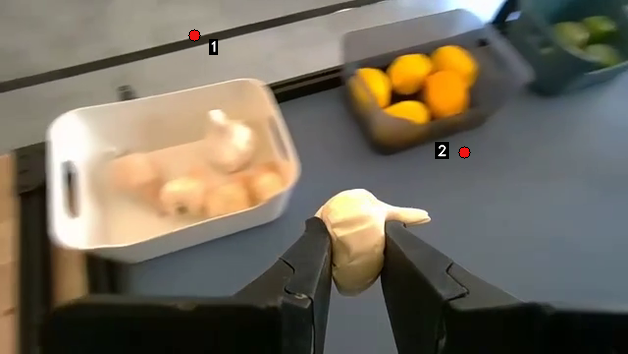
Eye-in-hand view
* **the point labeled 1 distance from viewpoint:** 1623 mm
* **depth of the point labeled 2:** 405 mm
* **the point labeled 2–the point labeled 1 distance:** 1629 mm
